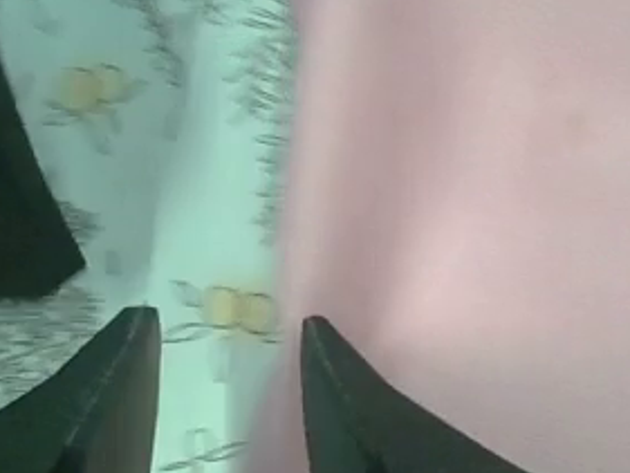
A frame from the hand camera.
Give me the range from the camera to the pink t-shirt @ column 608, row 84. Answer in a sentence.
The distance between the camera and the pink t-shirt @ column 608, row 84 comes out to 7.3 in.
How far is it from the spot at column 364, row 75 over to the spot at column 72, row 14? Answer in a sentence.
A string stretched from the spot at column 364, row 75 to the spot at column 72, row 14 would measure 2.8 in.
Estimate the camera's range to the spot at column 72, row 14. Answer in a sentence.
From the lens, the spot at column 72, row 14 is about 7.9 in away.
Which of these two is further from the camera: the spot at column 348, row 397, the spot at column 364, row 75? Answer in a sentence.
Checking the spot at column 348, row 397 against the spot at column 364, row 75, the farther from the camera turns out to be the spot at column 364, row 75.
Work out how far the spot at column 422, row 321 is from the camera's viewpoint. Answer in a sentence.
The spot at column 422, row 321 sits 7.4 in from the camera.
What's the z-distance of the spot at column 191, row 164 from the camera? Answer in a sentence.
The z-distance from the camera to the spot at column 191, row 164 is 7.8 in.
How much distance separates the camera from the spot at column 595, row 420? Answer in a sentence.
From the lens, the spot at column 595, row 420 is about 7.4 in away.
